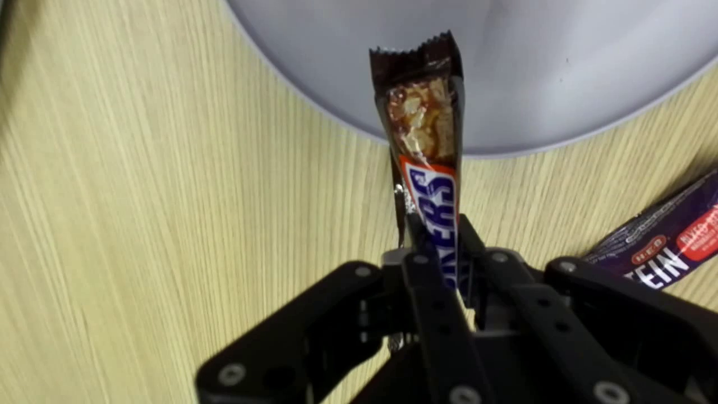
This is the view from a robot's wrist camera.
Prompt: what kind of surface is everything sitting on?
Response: light wood-grain tabletop

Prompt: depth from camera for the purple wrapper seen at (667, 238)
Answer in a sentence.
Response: Seen from the camera, the purple wrapper seen at (667, 238) lies at a depth of 8.7 inches.

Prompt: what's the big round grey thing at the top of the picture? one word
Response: plate

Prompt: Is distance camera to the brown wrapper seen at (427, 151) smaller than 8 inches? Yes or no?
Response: Yes.

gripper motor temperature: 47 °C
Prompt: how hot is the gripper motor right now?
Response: 47 °C

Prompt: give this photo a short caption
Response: gripper holding a snickers bar

